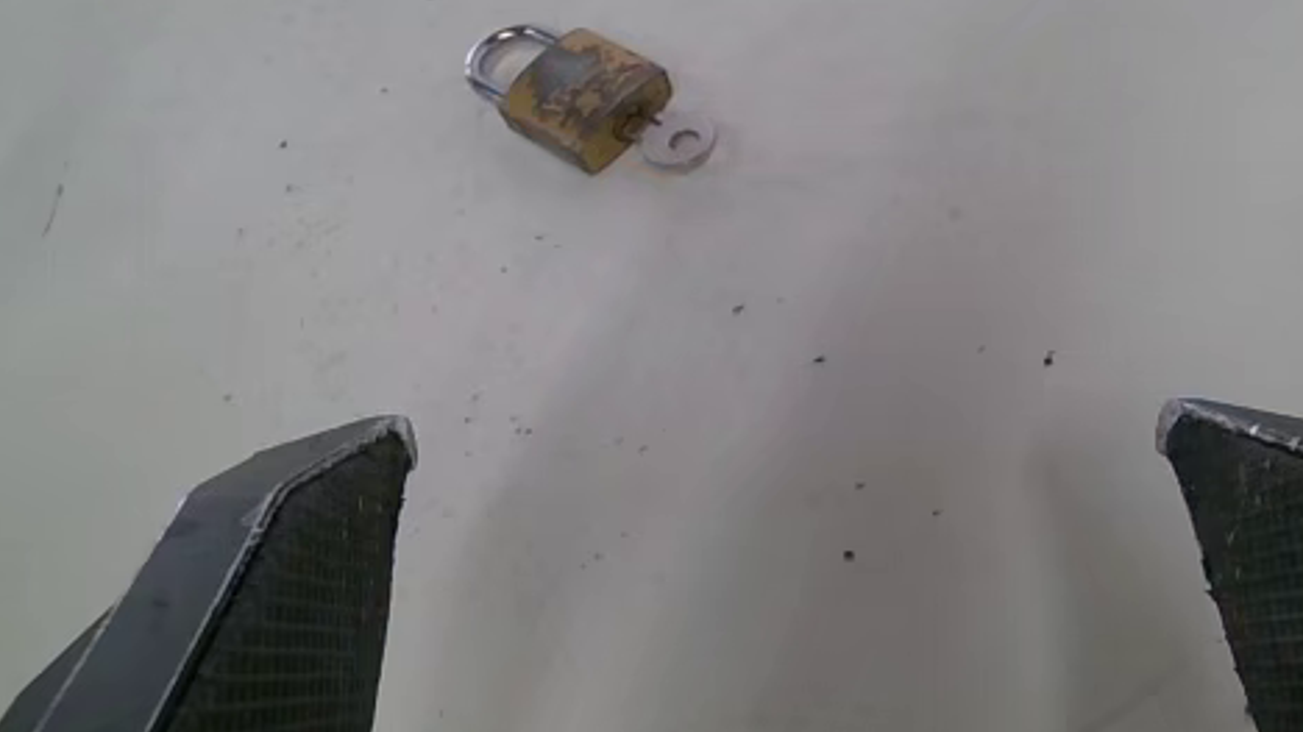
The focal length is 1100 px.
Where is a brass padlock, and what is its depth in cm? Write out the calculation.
Position in the image: (588, 93)
Edges: (532, 141), (593, 34)
Size in pixels = sqrt((593 - 532)^2 + (141 - 34)^2) = 123 px
Actual size ≈ 2.2 cm
Distance = focal length * actual size / size in pixels = 1100 * 2.2 / 123 = 19.7 cm
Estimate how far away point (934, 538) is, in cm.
14.2
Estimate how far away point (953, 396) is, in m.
0.152
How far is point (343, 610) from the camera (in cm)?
8.2
